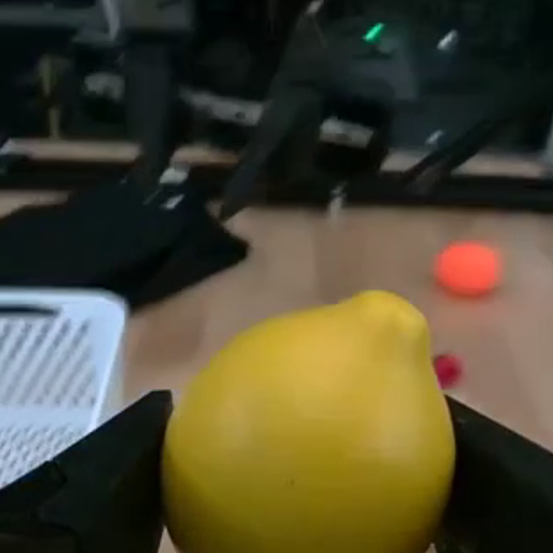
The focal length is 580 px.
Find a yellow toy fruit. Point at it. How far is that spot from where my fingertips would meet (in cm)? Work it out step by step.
Where the fingertips would meet: at (297, 417), depth: about 11.0 cm
Yellow toy fruit: at (312, 445), depth: about 7.5 cm
Ahead = object depth - fingertip depth = 7.5 - 11.0 = -3.5 cm
Right of the fingertips: about -0.1 cm
Down from the fingertips: about -0.2 cm
Straight-line distance = sqrt(ahead^2 + right^2 + down^2) = sqrt((-3.5)^2 + (-0.1)^2 + (-0.2)^2) = 3.5 cm
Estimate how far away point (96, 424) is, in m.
0.255
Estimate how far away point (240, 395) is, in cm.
7.9
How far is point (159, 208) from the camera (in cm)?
56.8
